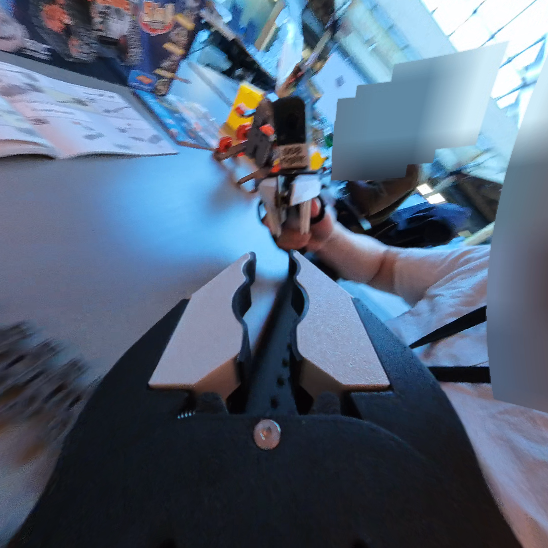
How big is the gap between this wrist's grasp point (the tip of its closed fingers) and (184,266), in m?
0.137

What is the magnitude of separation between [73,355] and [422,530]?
189mm

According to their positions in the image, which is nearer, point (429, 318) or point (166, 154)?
point (429, 318)

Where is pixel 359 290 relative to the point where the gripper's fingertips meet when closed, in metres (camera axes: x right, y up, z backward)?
(0.189, -0.051, -0.357)

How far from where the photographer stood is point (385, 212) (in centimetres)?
111.7

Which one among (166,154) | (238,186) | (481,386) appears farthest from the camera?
(238,186)

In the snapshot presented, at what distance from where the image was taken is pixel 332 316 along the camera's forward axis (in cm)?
8.6

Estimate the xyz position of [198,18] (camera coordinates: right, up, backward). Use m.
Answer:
(-0.131, 0.444, -0.400)

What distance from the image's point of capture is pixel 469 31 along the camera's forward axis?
4.459 m

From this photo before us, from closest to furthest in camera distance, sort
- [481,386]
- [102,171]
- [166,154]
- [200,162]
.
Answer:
[481,386]
[102,171]
[166,154]
[200,162]

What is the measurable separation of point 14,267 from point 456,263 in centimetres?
51.4

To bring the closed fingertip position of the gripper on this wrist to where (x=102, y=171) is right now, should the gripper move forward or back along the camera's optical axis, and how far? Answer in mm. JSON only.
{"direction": "forward", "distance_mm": 100}

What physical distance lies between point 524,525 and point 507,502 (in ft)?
0.039

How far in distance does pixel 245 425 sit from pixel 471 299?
1.168 ft

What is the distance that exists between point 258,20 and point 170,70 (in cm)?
624.0

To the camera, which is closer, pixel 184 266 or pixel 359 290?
pixel 184 266

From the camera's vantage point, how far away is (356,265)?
0.437 m

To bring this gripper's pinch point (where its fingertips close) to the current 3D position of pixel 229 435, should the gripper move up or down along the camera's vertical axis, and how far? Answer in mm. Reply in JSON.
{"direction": "down", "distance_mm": 49}

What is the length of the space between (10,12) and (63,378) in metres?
0.386

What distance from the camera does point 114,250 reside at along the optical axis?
8.18 inches

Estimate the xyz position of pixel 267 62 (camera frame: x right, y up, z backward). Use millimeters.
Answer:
(-120, 3637, -3956)

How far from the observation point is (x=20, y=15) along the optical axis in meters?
0.249

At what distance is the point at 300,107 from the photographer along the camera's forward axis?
0.273 meters

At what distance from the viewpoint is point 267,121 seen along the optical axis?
41.4 cm

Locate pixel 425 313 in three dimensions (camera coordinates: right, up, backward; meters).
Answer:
(0.221, -0.058, -0.337)

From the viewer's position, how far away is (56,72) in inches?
11.83

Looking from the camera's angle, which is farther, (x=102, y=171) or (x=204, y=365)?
(x=102, y=171)
